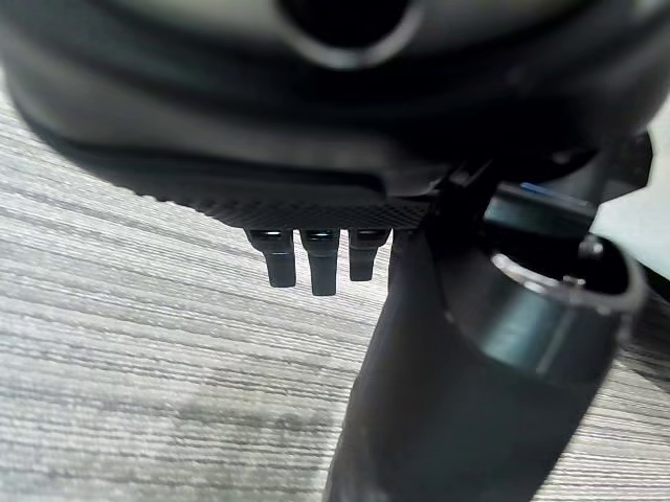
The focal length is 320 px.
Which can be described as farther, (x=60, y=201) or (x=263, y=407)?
(x=60, y=201)

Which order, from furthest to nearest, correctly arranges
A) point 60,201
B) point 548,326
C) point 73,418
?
point 60,201 > point 73,418 > point 548,326

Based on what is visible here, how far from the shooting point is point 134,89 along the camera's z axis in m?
0.044

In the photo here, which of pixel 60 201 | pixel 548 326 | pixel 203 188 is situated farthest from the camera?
pixel 60 201

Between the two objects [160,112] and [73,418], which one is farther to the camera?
[73,418]

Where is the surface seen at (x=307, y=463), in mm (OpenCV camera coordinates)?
(-27, 129, 207)

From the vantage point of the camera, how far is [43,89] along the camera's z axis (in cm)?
4.5

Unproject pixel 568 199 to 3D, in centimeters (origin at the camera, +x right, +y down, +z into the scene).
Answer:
(3.6, -1.1, 5.2)

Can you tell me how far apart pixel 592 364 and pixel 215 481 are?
202 millimetres

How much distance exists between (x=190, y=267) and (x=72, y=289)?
8.7 centimetres

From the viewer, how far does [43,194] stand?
11.55 inches

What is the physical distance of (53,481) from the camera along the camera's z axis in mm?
148

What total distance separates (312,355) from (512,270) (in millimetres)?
255

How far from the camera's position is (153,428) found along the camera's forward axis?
0.185m

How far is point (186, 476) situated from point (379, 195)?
19.3 centimetres

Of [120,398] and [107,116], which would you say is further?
[120,398]

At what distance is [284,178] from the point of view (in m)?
0.059

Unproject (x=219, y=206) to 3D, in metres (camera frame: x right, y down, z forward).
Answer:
(-0.031, -0.014, 0.077)

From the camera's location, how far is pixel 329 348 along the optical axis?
0.294m

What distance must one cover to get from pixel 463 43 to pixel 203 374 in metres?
0.241

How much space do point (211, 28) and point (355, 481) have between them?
0.281 feet

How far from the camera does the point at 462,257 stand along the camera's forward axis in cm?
4.9

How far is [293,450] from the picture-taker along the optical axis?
20.9 cm
